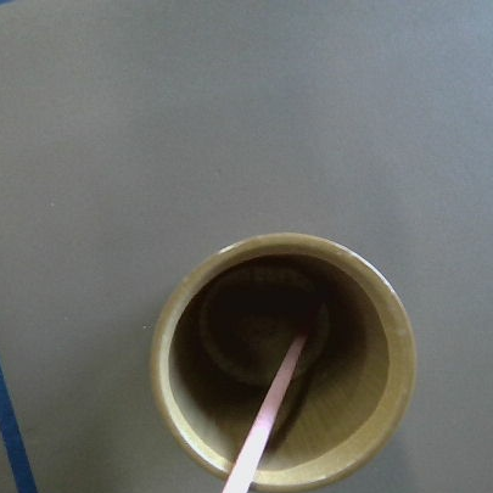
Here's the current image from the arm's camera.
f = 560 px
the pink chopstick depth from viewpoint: 0.176 metres
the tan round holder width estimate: 0.084 metres
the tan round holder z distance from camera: 0.183 metres
